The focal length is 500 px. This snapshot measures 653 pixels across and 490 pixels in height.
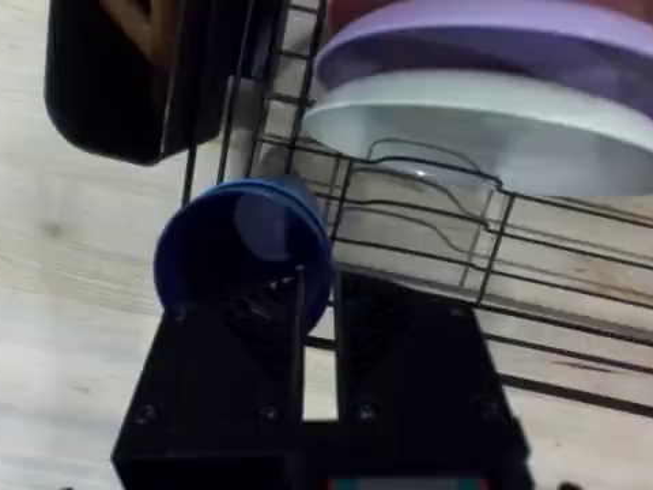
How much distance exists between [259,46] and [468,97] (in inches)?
6.58

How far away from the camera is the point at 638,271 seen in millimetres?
362

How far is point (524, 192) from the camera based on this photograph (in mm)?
320

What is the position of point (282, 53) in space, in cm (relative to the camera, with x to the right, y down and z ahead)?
(-2.8, -12.2, 31.6)

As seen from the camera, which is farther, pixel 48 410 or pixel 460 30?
pixel 48 410

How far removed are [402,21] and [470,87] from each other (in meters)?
0.03

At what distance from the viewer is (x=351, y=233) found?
35.4cm

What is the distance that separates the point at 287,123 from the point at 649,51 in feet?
0.70

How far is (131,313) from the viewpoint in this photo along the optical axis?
0.37 metres

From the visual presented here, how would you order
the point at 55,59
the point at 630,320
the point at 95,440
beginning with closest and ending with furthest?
1. the point at 55,59
2. the point at 630,320
3. the point at 95,440

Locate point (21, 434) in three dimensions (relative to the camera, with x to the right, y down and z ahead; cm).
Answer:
(-25.1, 15.6, 40.4)

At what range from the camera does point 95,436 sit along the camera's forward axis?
404 millimetres

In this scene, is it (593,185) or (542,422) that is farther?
(542,422)

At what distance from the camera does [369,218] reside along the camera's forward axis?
35.1 centimetres

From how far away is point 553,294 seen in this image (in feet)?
1.21

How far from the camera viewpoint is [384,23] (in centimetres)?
18.1

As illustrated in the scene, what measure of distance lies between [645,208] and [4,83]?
0.44 meters
